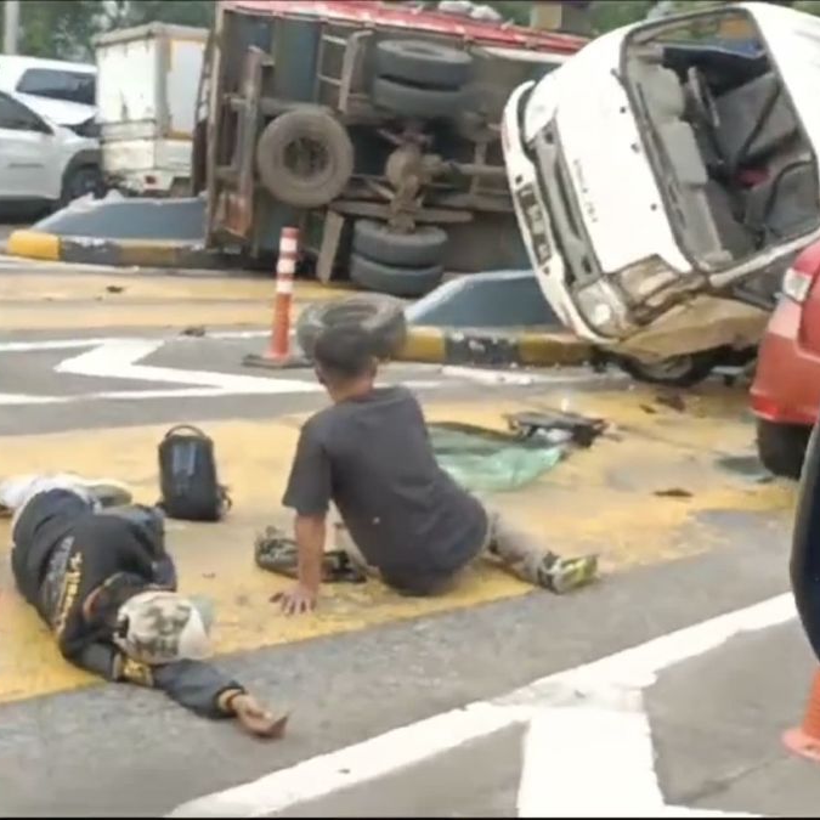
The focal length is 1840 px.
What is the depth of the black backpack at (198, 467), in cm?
631.6
